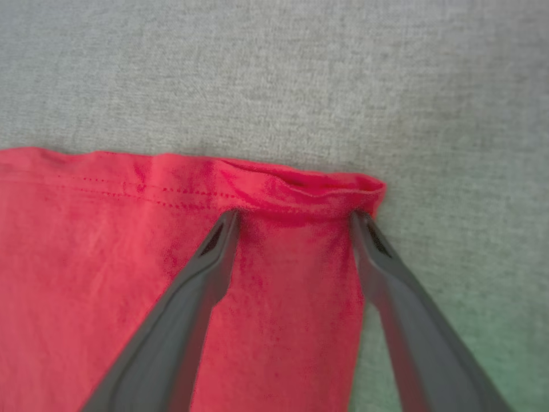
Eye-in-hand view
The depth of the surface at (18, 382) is 13 cm.
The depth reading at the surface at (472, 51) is 9 cm.
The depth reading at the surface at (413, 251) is 9 cm.
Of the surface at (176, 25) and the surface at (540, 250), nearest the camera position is the surface at (540, 250).
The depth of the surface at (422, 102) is 9 cm.
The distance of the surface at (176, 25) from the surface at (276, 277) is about 12 cm.
